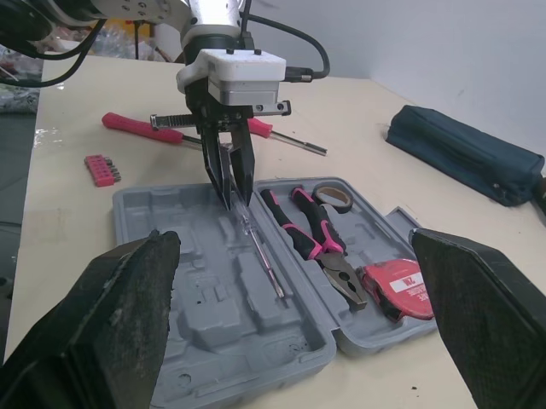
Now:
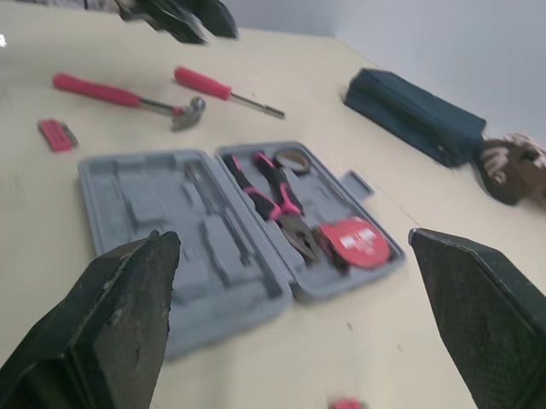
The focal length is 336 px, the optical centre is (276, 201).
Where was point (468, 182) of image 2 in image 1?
[531, 222]
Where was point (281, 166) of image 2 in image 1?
[322, 203]
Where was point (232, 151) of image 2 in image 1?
[270, 186]
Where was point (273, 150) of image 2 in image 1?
[313, 186]
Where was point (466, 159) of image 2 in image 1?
[526, 198]
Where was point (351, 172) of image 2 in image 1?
[398, 209]
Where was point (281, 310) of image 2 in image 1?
[324, 363]
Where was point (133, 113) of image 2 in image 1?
[174, 150]
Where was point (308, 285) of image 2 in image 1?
[354, 334]
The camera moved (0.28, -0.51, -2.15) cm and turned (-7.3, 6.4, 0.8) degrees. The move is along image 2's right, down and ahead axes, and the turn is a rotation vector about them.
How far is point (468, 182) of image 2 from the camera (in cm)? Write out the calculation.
In image 1: (531, 222)
Lens distortion: small
Without the rotation = (531, 222) rotated by (7.3, -6.4, -0.8) degrees = (476, 176)
Shift in x = 476 - 468 = 8 px, too small to triangulate
Depth by eye ≈ 50.7 cm
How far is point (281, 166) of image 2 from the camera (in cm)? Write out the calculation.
In image 1: (322, 203)
Lens distortion: small
Without the rotation = (322, 203) rotated by (7.3, -6.4, -0.8) degrees = (284, 160)
Shift in y = 160 - 166 = -6 px, too small to triangulate
Depth by eye ≈ 37.7 cm
